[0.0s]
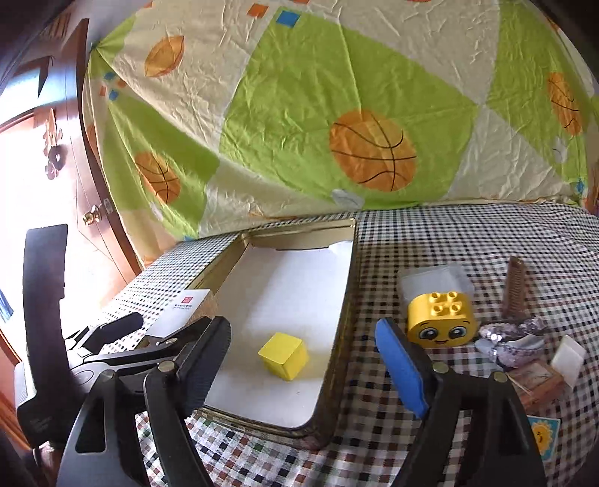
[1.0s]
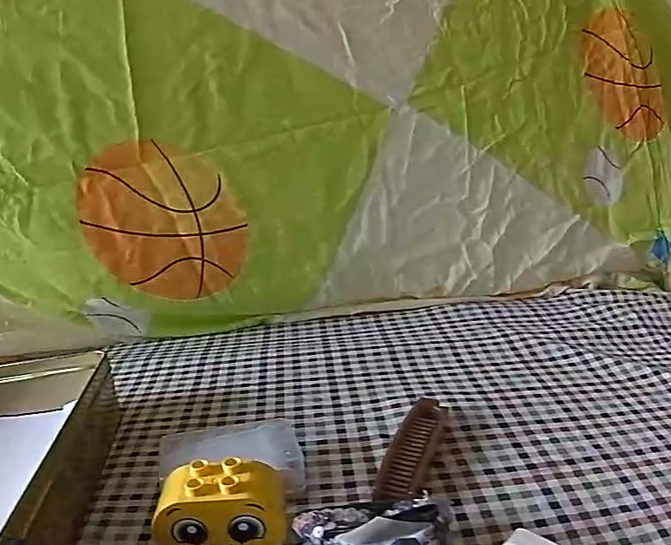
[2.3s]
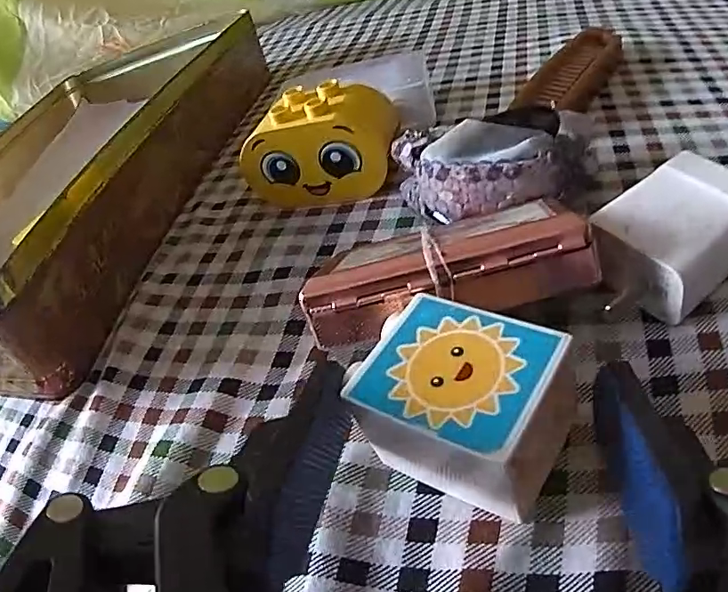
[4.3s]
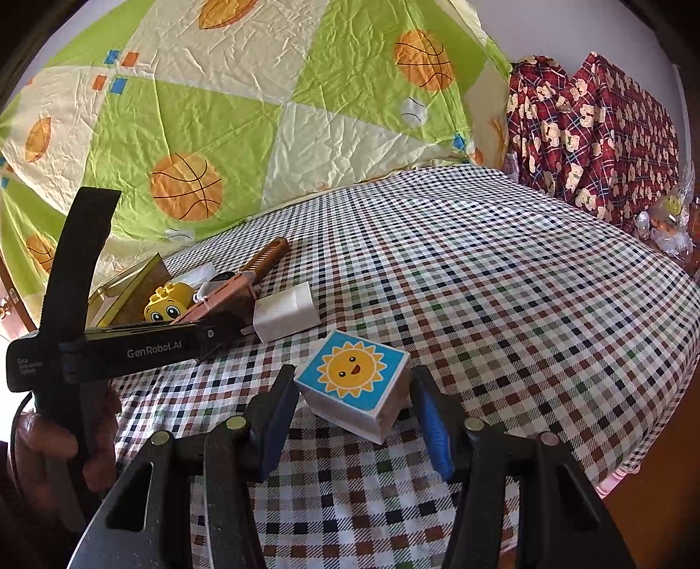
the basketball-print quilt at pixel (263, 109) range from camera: 39 centimeters
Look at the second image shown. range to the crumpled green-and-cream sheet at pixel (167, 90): 46 centimeters
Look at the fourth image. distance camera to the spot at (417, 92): 42 centimeters
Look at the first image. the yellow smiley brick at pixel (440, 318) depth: 15 centimeters
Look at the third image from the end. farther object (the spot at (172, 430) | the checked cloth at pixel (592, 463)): the spot at (172, 430)
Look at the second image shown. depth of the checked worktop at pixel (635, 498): 25 centimeters
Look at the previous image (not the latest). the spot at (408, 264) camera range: 13 centimeters
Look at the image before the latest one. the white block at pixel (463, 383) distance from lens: 10 centimeters
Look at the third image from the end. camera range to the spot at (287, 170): 49 centimeters
